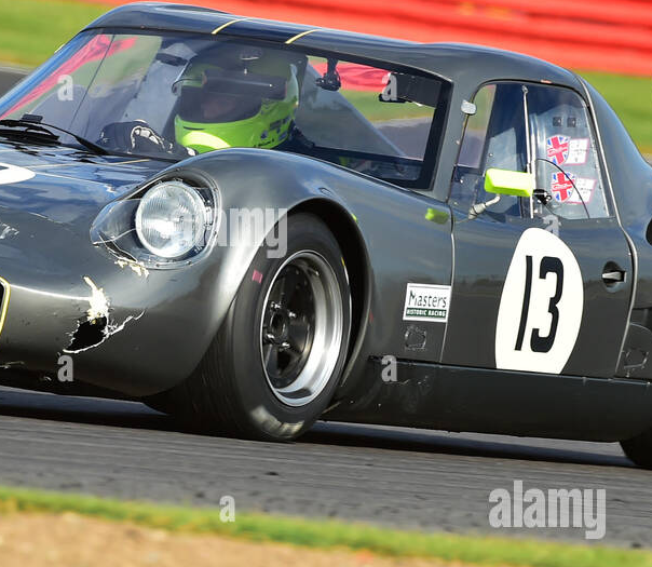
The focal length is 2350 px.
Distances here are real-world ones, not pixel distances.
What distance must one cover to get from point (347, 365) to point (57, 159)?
980 mm

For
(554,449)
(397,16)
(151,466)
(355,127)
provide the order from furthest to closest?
1. (397,16)
2. (554,449)
3. (355,127)
4. (151,466)

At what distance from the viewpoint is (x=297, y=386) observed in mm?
6284

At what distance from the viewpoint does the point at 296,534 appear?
521 centimetres

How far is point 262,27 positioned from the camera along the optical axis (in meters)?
7.09

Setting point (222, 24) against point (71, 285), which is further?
point (222, 24)

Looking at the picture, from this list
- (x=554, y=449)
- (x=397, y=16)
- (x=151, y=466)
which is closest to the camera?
(x=151, y=466)

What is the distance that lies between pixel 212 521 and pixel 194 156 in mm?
1461

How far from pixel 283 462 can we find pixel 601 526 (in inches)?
32.6

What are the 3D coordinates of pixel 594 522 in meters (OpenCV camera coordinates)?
(0.69, 0.61, 6.08)

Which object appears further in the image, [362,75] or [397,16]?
[397,16]

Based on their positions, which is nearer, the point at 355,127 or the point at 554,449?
the point at 355,127

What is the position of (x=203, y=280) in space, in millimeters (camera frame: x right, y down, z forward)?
(-308, -8, 5910)

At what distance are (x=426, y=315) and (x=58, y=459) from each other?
4.30 ft

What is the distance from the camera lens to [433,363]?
6.65m

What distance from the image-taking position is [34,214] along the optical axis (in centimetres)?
596

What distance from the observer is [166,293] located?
5883mm

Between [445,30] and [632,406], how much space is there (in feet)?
29.3

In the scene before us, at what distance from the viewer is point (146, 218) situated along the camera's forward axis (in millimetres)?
5970

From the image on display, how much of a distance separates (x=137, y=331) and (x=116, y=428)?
2.28ft

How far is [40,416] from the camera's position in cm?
678

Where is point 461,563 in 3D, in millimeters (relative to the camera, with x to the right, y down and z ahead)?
(304, 627, 5296)

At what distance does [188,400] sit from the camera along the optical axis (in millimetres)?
6112
